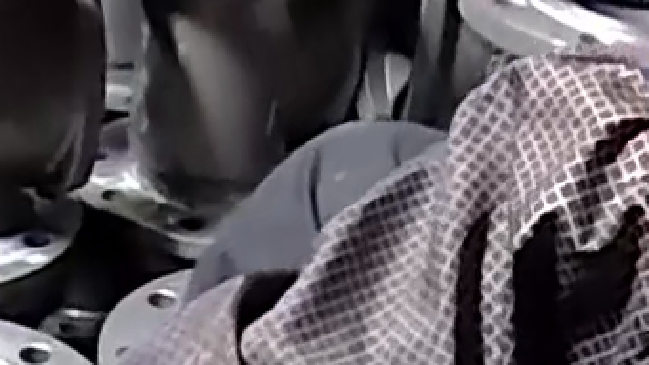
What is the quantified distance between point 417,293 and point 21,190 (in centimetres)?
52.7

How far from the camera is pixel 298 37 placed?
784 mm

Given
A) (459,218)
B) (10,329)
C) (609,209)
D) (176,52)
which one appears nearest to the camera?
(609,209)

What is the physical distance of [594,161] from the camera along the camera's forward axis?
10.31 inches

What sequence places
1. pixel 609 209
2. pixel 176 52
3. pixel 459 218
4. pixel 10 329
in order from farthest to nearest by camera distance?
pixel 176 52, pixel 10 329, pixel 459 218, pixel 609 209

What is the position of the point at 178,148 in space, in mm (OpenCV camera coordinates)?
(-101, -24, 807)

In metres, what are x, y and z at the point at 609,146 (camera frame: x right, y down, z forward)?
(0.064, -0.008, 0.263)

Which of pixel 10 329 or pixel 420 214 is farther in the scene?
pixel 10 329

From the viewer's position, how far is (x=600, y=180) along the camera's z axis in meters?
0.263

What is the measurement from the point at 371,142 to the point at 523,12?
0.762 feet

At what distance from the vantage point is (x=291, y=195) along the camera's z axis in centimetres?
41.8

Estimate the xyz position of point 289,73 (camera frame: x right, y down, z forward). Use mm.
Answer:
(-24, -75, 801)

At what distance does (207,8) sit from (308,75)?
3.86 inches

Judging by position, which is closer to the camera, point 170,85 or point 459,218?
point 459,218

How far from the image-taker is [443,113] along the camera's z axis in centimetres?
82.1

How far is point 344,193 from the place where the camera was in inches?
16.55

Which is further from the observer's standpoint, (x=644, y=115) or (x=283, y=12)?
(x=283, y=12)

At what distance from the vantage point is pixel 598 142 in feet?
0.858

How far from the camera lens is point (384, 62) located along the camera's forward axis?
0.934m

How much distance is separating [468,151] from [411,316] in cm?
4.4

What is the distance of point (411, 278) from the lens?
0.304 meters

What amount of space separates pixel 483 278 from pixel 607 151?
0.049 metres
